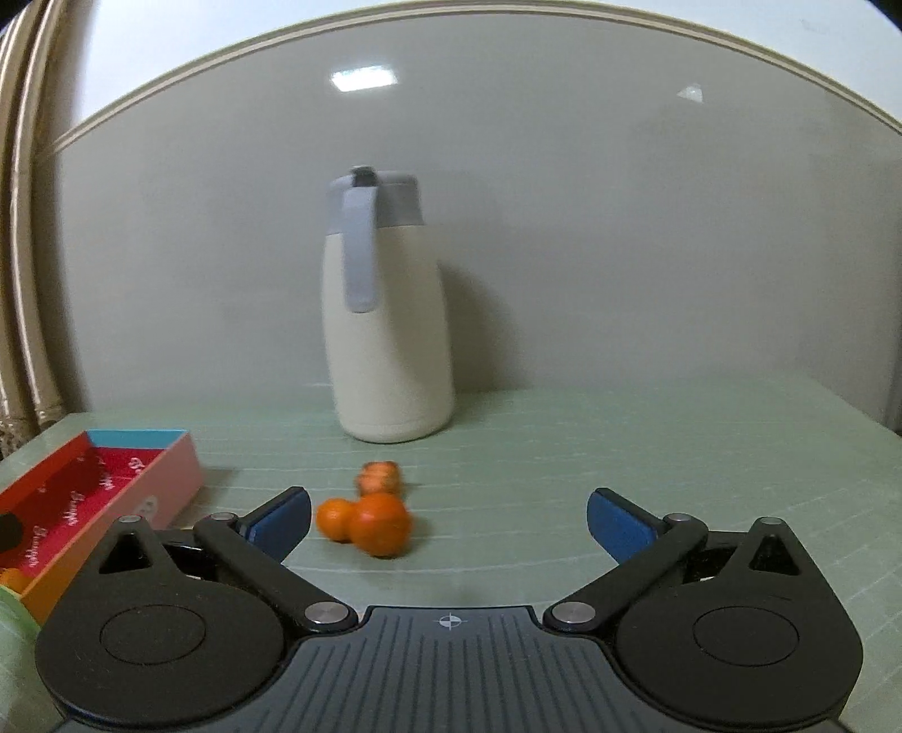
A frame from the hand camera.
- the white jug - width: 5 in
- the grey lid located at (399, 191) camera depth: 14 in
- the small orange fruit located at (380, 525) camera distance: 10 in
